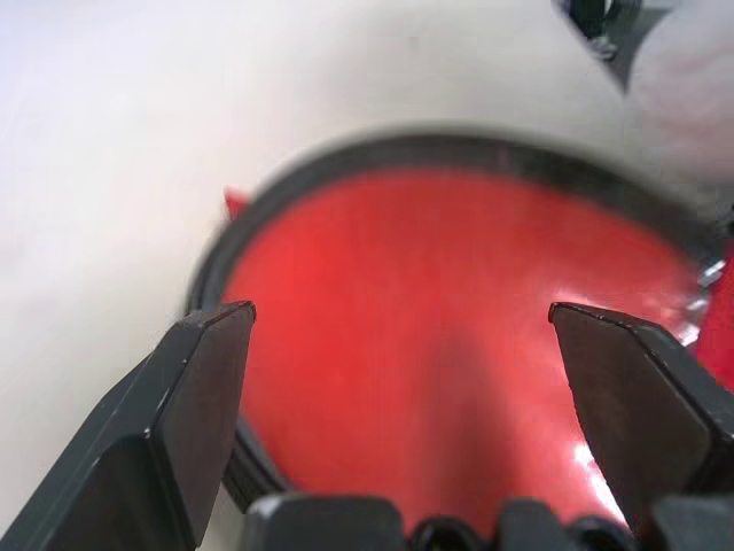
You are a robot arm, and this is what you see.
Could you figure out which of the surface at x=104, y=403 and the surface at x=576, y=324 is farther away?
the surface at x=576, y=324
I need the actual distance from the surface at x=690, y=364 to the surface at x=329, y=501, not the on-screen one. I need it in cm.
about 5.7 cm
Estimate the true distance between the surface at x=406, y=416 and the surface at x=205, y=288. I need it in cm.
about 7.3 cm
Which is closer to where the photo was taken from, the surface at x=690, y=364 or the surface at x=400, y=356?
the surface at x=690, y=364
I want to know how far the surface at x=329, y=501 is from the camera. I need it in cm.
about 5.5 cm
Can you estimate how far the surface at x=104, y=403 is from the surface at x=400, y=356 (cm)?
about 8.6 cm
